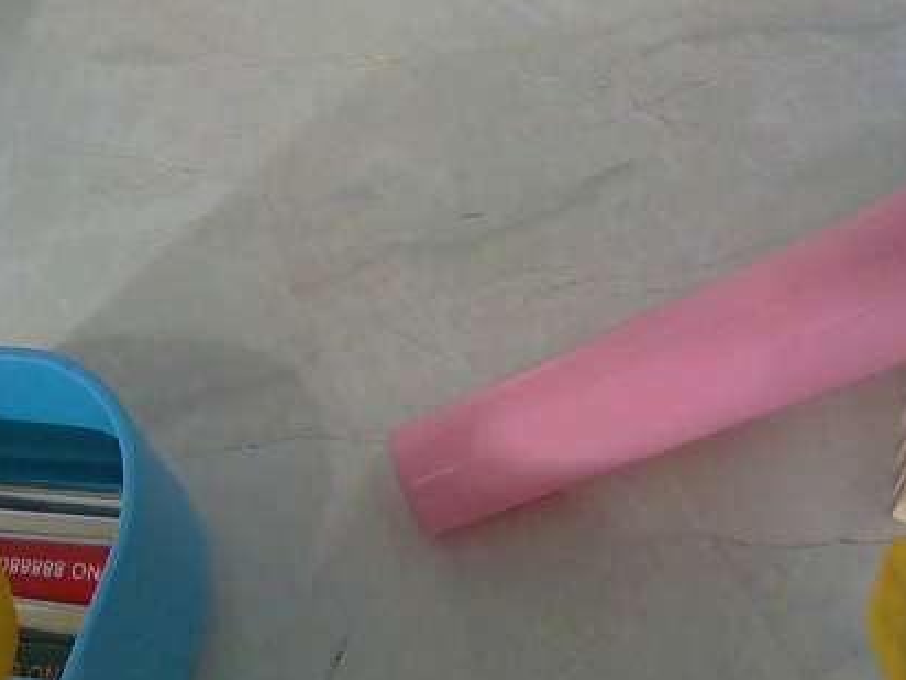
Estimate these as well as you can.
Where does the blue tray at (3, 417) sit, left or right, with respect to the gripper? left
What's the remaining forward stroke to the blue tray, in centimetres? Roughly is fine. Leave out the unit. 8
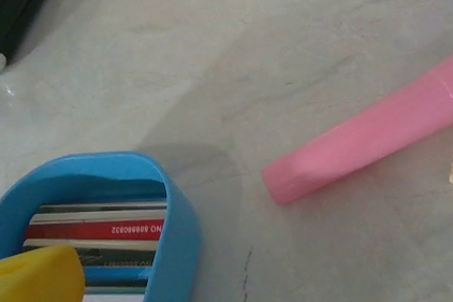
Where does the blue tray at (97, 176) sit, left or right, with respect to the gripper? left
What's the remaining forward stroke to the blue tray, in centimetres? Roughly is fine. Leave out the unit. 12
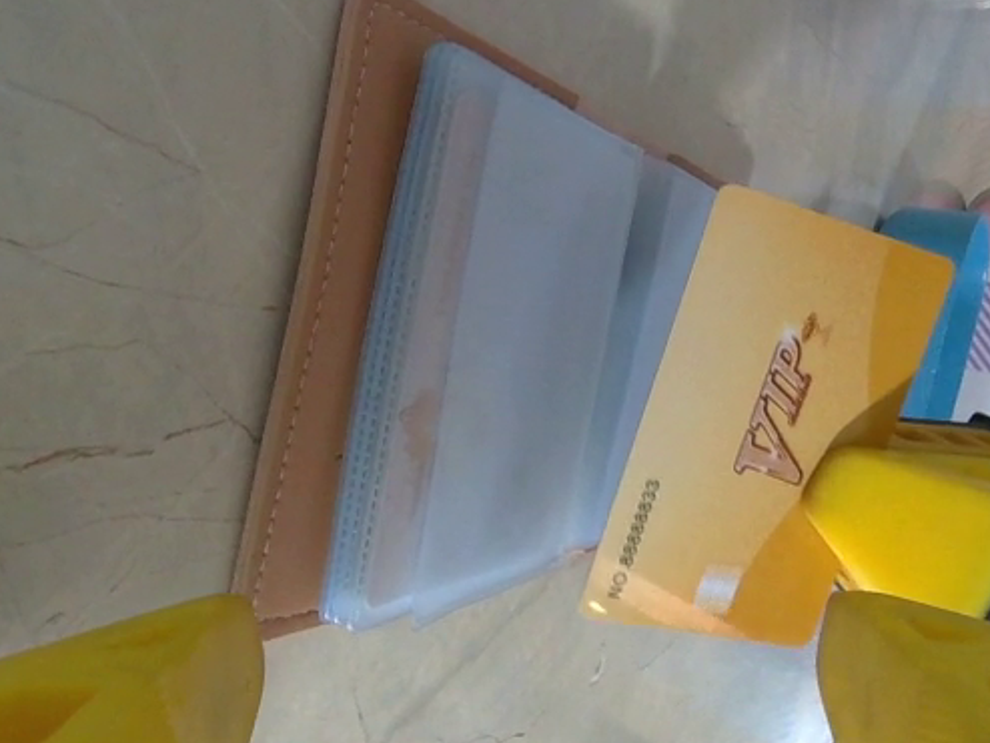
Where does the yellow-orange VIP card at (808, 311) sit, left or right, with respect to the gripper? right
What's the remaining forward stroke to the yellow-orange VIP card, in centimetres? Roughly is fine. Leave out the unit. 7
